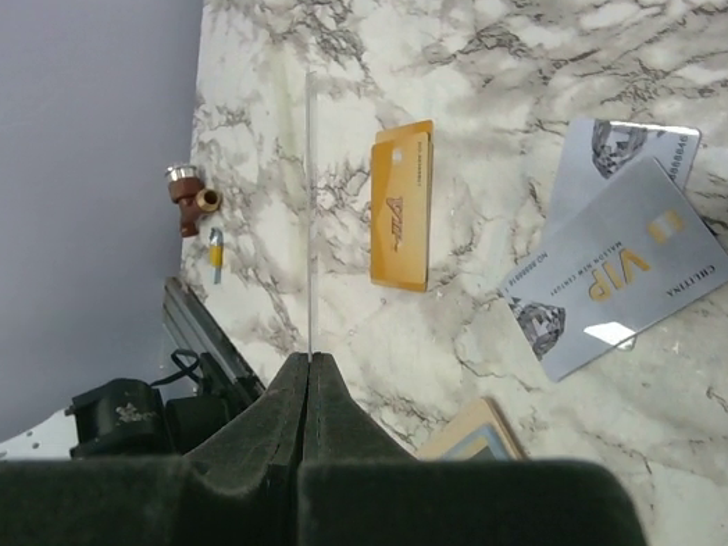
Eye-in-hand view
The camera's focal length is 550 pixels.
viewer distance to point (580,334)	234 mm
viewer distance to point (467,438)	277 mm
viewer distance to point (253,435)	86 mm
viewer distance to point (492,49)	273 mm
